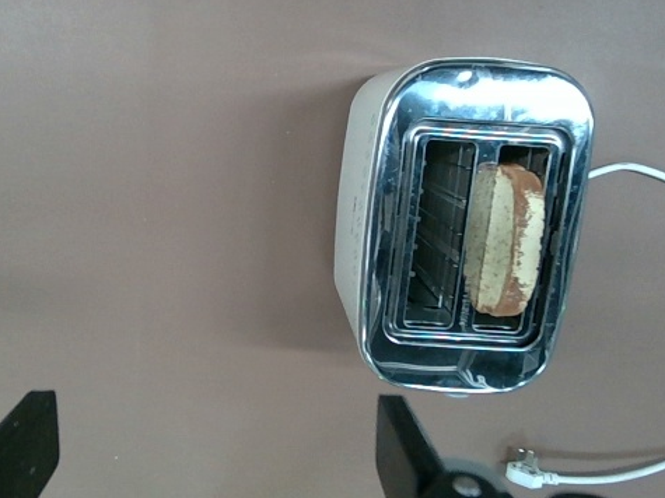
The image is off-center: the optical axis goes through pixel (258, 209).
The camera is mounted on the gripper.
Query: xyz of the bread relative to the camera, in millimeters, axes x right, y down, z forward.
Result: (173, 9, 379)
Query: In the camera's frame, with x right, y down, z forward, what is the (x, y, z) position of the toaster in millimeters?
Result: (117, -59, 375)
